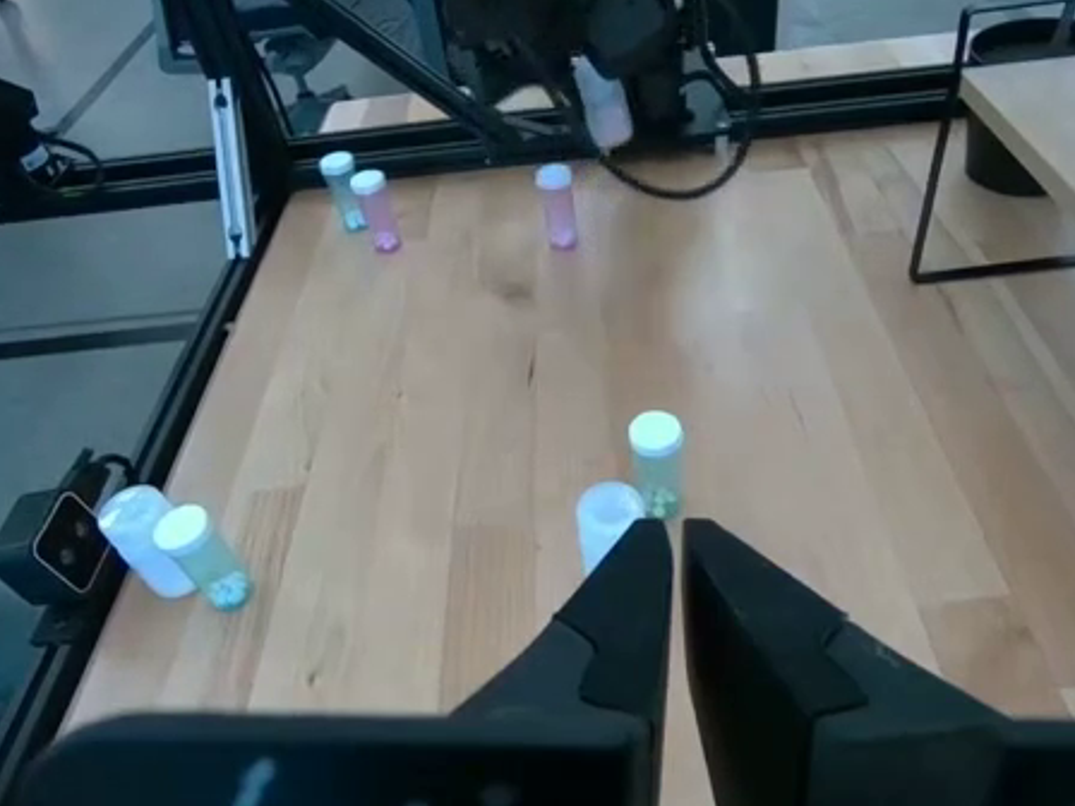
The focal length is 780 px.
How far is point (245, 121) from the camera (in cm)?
73.7
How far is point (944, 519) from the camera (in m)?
0.41
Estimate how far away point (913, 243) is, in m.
0.59
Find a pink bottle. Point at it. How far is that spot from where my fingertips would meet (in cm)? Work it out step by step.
Where the fingertips would meet: at (678, 553), depth ~ 10.9 cm
Pink bottle: at (368, 183), depth ~ 63.6 cm
Ahead = object depth - fingertip depth = 63.6 - 10.9 = 52.7 cm
Right of the fingertips ~ -20.3 cm
Down from the fingertips ~ -21.4 cm
Total distance = sqrt(ahead**2 + right**2 + down**2) = sqrt(52.7**2 + (-20.3)**2 + (-21.4)**2) = 60.4 cm
